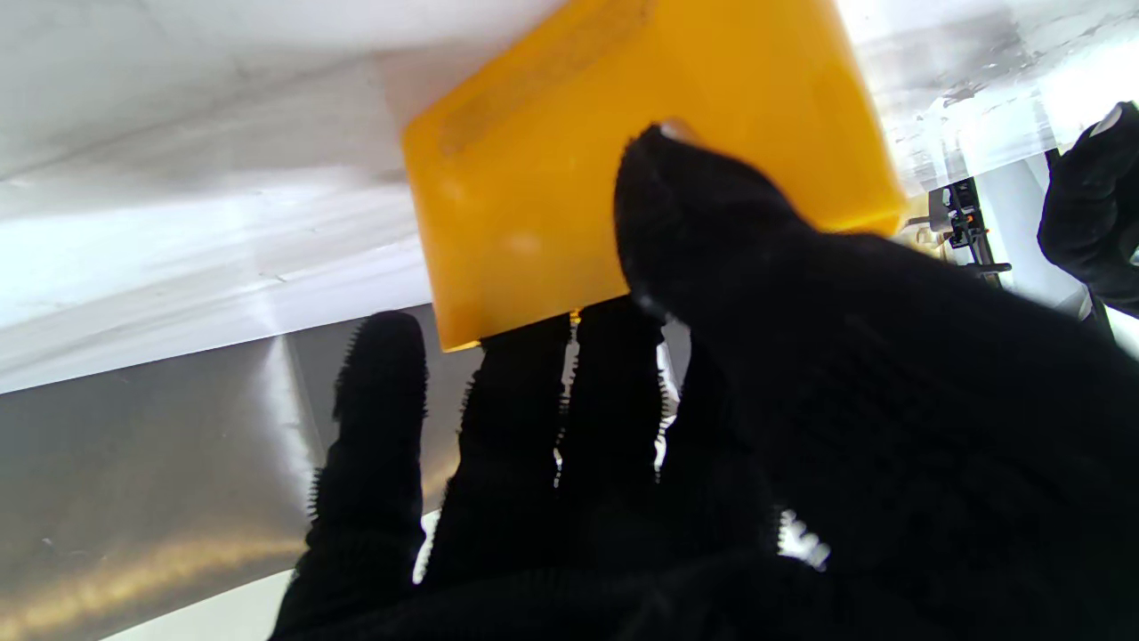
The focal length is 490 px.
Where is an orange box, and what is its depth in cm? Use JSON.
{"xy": [733, 65], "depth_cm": 8.3}
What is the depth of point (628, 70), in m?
0.092
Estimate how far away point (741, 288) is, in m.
0.067
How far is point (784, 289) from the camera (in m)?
0.063
